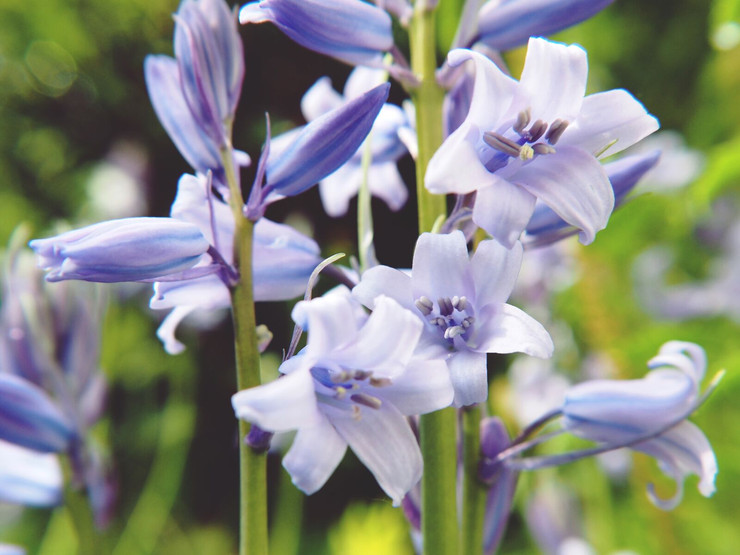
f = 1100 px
Find the depth of the flower petal located at (383, 447). Report lengths in cm.

11.9 cm

I'd like the distance from the camera to the purple flower bud located at (122, 250). Report lengths in cm.

12.1 cm

The drooping flower bell located at (536, 143) — depth (cm)?

12.8 cm

